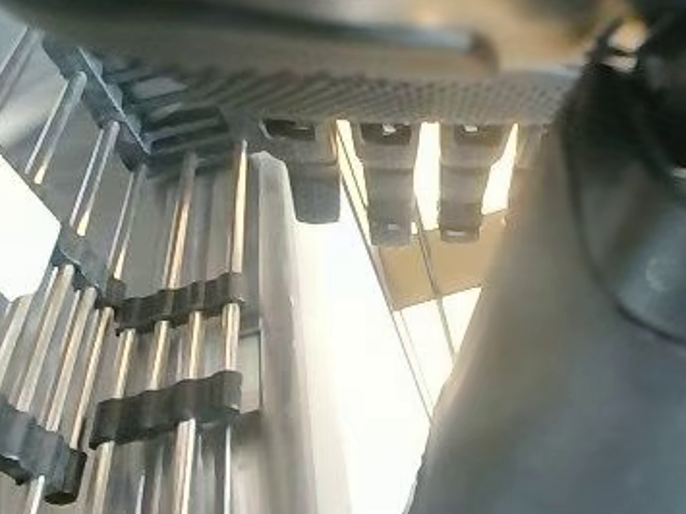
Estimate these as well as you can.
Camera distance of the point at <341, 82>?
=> Around 7.1 centimeters.
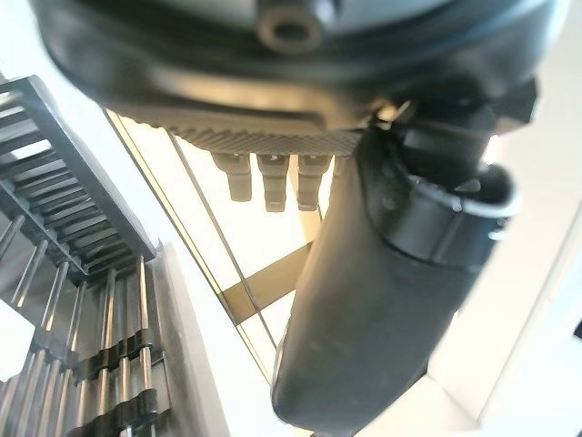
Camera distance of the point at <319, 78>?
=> Around 4.8 centimeters.
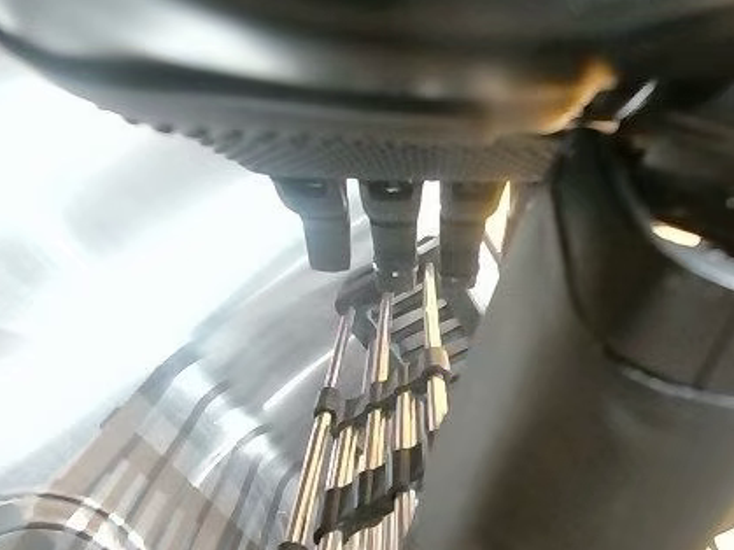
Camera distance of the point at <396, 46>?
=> Around 5.3 centimeters.
